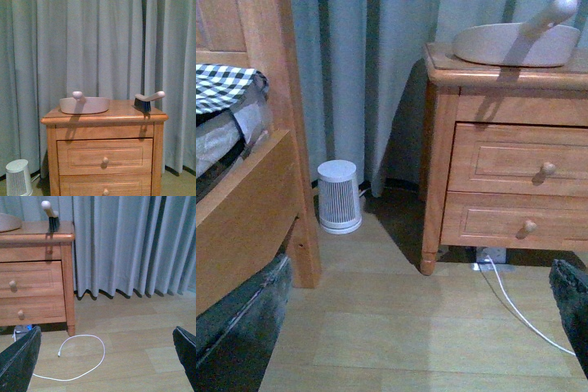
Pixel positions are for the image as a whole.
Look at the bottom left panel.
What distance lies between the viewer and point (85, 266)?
0.94m

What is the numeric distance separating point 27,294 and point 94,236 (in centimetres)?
46.4

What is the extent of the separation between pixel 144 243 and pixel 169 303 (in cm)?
46.4

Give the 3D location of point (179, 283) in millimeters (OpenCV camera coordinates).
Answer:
(511, -66, 1040)

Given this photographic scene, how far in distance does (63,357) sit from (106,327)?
0.30m

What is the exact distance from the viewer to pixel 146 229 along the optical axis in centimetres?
90.0

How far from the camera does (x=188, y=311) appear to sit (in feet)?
3.50

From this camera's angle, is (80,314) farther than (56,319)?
Yes

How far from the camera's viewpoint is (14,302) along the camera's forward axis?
66.1 cm

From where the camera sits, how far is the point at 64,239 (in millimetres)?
555

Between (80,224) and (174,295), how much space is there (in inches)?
32.31

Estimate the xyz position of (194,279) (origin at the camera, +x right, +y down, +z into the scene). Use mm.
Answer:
(628, -94, 1073)

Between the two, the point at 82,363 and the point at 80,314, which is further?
the point at 80,314

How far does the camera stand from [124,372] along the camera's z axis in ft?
2.22

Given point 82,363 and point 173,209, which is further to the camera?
point 173,209

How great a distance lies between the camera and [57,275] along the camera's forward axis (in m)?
0.63

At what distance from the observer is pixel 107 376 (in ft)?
2.17

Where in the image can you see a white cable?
(104, 352)
